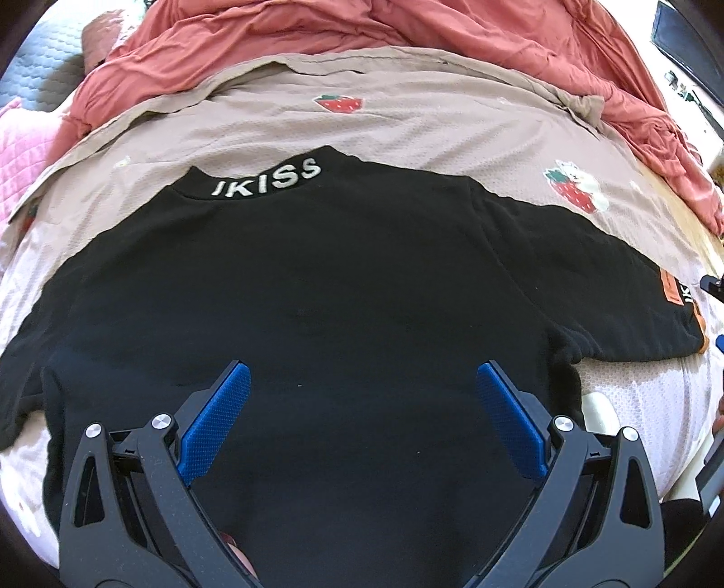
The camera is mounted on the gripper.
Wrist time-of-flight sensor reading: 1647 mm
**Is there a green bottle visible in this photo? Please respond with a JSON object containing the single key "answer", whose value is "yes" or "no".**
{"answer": "no"}

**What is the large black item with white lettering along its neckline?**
It is a black long-sleeved sweatshirt.

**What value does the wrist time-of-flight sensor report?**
1647 mm

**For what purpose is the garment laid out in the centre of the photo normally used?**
Clothing the upper body

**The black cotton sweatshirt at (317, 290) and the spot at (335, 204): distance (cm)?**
~7.1 centimeters

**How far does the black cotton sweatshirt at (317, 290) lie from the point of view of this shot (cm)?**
~16.4 centimeters

